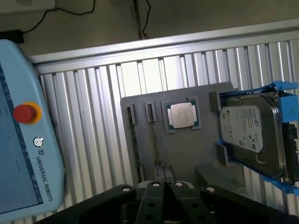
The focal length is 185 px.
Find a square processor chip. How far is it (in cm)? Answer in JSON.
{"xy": [182, 115], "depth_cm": 32.1}
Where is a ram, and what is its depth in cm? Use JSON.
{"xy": [136, 149], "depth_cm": 33.3}
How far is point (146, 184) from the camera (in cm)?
11.2
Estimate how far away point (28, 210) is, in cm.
31.3
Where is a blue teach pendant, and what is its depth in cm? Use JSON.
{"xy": [21, 140], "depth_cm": 30.5}
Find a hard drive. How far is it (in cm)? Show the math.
Pixel: (254, 133)
Edges: (255, 93), (261, 173)
Span in pixels = √((261 - 255)² + (173 - 93)²) = 80 px
Physical span ≈ 10.0 cm
Distance = focal length × physical span / span in pixels = 185 × 10.0 / 80 = 23.1 cm
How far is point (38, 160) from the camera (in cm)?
30.6
